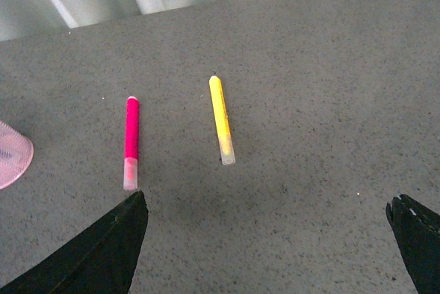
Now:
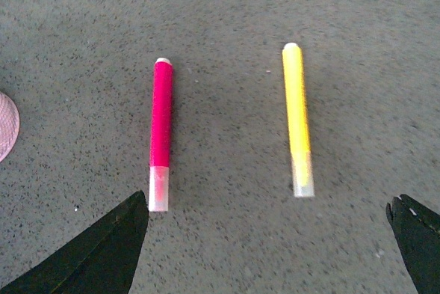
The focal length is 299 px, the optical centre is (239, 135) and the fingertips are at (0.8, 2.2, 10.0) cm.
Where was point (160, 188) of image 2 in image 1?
[131, 172]
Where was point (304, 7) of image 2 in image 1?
[222, 57]
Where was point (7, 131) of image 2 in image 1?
[24, 156]
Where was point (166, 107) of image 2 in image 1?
[135, 125]
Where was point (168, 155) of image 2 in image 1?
[137, 152]
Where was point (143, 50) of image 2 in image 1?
[119, 96]
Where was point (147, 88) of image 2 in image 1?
[122, 117]
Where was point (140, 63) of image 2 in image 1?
[117, 104]
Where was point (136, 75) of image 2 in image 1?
[115, 111]
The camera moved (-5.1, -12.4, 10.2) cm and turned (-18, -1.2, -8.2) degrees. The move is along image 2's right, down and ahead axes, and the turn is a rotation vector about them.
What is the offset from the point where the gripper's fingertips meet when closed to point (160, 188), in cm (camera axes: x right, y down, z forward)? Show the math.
Match in image 1: (131, 172)
Lens distortion: small
Without the rotation = (131, 172) rotated by (18, 1.2, 8.2) degrees = (139, 62)
Shift in y = 62 - 188 = -126 px
Pixels from centre = 62 - 135 = -73 px
Depth = (focal length * move down - pixels from centre * move ahead) / shift = (299 * (-12.4) - (-73) * 10.2) / (-126) = (-3707.6 - (-744.6)) / (-126) = -2963 / (-126) = 23.5 cm
Right of the camera = (x - centre x) * depth / focal length = (160 - 239) * 23.5 / 299 = -6.2 cm
Down from the camera = (y - centre y) * depth / focal length = (188 - 135) * 23.5 / 299 = 4.2 cm
From the fingertips = (right, down, depth) - fingertips = (-6.2, 4.2, 23.5) - (0.8, 2.2, 10.0) = (-7.0, 2.0, 13.5) cm
Between the fingers? no
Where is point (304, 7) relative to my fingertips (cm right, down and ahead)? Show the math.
Match in image 1: (222, 57)
Lens distortion: small
Without the rotation = (222, 57) rotated by (18, 1.2, 8.2) degrees = (247, -57)
Shift in y = -57 - 7 = -64 px
Pixels from centre = -57 - 135 = -192 px
Depth = (focal length * move down - pixels from centre * move ahead) / shift = (299 * (-12.4) - (-192) * 10.2) / (-64) = (-3707.6 - (-1958.4)) / (-64) = -1749.2 / (-64) = 27.3 cm
Right of the camera = (x - centre x) * depth / focal length = (304 - 239) * 27.3 / 299 = 5.9 cm
Down from the camera = (y - centre y) * depth / focal length = (7 - 135) * 27.3 / 299 = -11.7 cm
From the fingertips = (right, down, depth) - fingertips = (5.9, -11.7, 27.3) - (0.8, 2.2, 10.0) = (5.1, -13.9, 17.3) cm
Between the fingers? no
